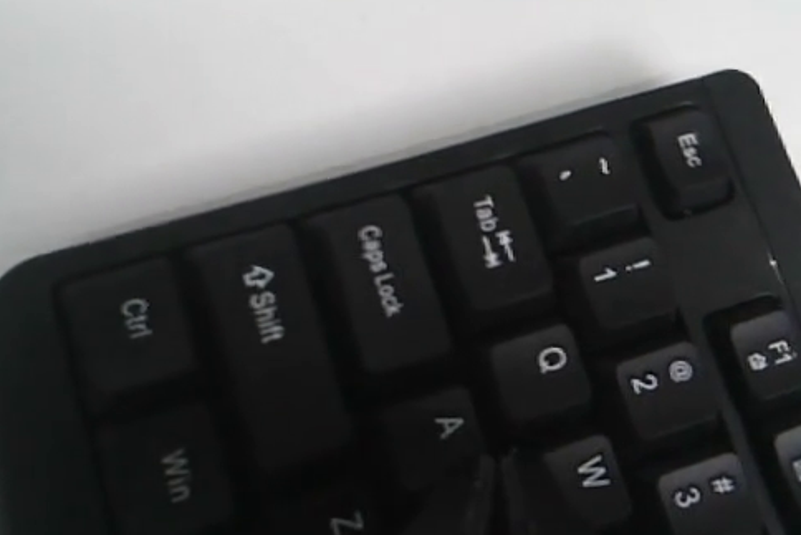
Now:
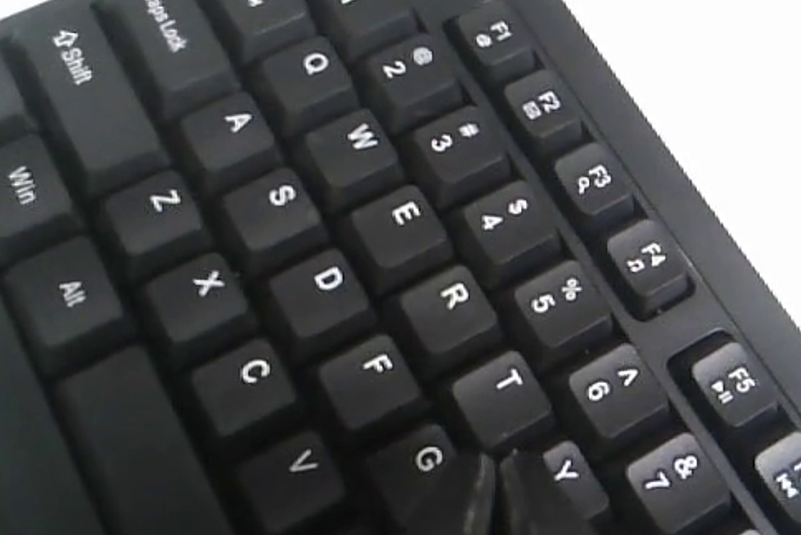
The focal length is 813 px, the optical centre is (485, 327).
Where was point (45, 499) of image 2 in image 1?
out of view
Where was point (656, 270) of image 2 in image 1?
out of view
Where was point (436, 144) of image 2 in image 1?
[686, 503]
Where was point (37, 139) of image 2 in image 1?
[205, 414]
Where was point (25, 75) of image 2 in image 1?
[200, 313]
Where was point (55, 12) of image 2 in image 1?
[246, 228]
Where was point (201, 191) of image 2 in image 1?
[392, 514]
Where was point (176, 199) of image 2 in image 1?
[364, 528]
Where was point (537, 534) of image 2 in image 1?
on the gripper
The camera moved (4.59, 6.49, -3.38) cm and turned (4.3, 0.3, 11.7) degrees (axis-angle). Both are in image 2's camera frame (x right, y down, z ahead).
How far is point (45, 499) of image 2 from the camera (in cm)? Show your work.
In image 1: out of view, so can't triangulate
Estimated depth ≈ 13.6 cm
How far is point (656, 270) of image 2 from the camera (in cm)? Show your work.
In image 1: out of view, so can't triangulate
Estimated depth ≈ 15.2 cm
